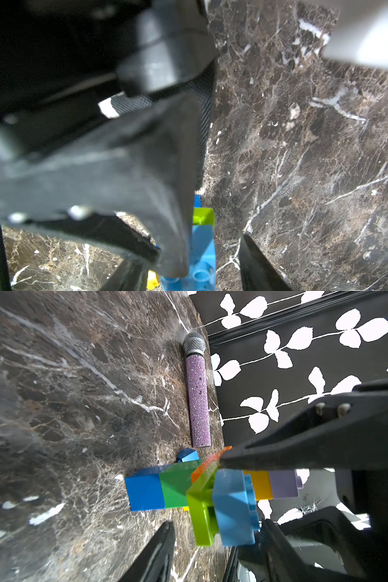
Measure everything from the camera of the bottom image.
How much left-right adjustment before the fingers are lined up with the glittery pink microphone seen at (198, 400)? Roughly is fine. Left by 3 centimeters
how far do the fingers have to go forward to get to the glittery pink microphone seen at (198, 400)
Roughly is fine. 27 centimeters
